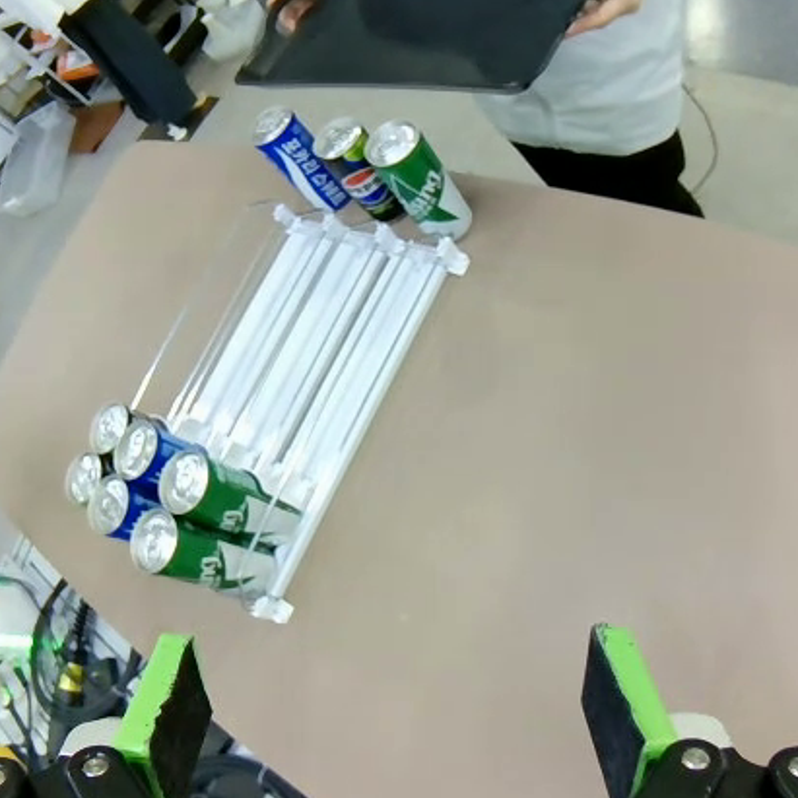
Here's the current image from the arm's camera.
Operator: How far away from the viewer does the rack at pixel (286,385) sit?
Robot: 69.7 cm.
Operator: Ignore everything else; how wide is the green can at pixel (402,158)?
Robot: 4.9 cm.
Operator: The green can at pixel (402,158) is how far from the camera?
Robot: 56.6 cm.
